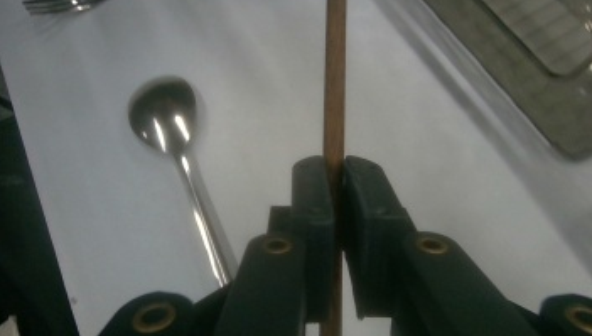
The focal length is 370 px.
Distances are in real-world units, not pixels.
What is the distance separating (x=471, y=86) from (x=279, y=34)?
0.11 m

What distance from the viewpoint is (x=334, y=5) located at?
8.7cm

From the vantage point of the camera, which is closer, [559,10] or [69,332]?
[559,10]

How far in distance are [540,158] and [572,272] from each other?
56mm

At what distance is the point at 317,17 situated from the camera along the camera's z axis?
0.711 ft

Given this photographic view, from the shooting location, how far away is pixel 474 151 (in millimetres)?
186

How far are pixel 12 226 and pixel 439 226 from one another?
282mm

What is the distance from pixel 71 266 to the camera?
178 millimetres

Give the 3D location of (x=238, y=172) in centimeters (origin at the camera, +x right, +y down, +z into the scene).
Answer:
(-2.9, 0.3, 18.8)

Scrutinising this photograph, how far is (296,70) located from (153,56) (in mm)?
84

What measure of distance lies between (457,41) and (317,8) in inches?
3.29

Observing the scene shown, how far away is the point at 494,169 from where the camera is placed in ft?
0.60

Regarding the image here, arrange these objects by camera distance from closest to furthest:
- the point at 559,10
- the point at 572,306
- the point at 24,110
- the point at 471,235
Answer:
the point at 572,306, the point at 559,10, the point at 471,235, the point at 24,110

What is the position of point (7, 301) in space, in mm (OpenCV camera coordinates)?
(-176, 81, 227)

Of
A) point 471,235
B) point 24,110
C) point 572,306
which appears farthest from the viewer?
point 24,110

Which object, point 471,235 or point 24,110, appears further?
point 24,110

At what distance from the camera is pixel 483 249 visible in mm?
171

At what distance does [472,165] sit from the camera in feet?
0.60

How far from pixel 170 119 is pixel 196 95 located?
0.02 metres

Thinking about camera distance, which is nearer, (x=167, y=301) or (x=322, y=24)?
(x=167, y=301)

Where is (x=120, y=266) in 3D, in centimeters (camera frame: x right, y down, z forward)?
(-8.4, 4.7, 17.7)

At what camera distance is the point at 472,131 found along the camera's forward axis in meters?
0.19

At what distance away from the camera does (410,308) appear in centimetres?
6.3
